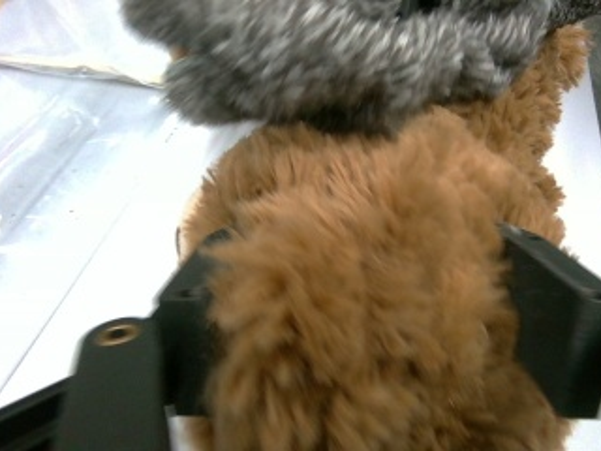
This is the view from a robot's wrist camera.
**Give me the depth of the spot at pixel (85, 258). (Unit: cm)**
22.9 cm

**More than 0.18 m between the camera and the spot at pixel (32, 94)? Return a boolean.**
true

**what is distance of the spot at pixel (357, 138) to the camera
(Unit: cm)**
10.1 cm

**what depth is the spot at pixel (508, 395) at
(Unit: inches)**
3.3 in

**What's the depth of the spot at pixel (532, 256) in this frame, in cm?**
8.2 cm

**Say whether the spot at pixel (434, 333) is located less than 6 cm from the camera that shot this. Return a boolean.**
false

